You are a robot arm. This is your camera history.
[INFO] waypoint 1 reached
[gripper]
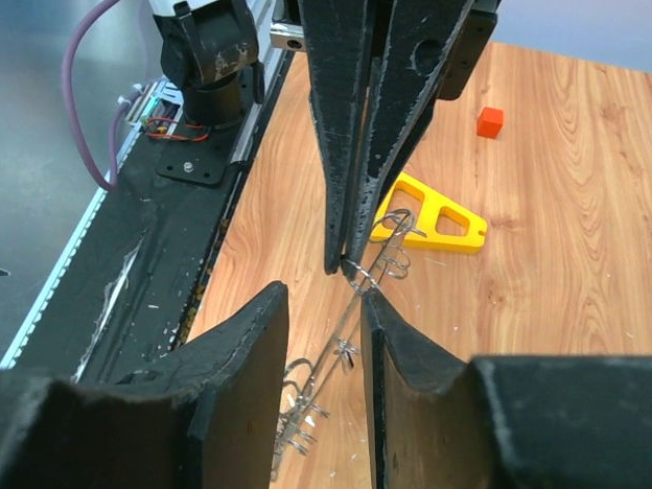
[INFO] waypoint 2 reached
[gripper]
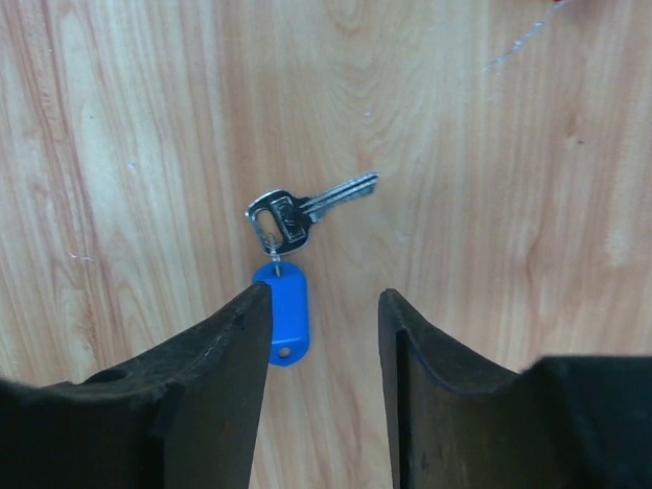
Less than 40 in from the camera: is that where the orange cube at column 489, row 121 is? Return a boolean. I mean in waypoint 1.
true

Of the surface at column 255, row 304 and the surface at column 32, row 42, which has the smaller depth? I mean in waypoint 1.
surface at column 255, row 304

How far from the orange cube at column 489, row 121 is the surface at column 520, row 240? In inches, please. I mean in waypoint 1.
6.1

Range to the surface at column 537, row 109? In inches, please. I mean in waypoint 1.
22.7

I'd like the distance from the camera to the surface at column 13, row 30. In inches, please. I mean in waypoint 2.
5.6

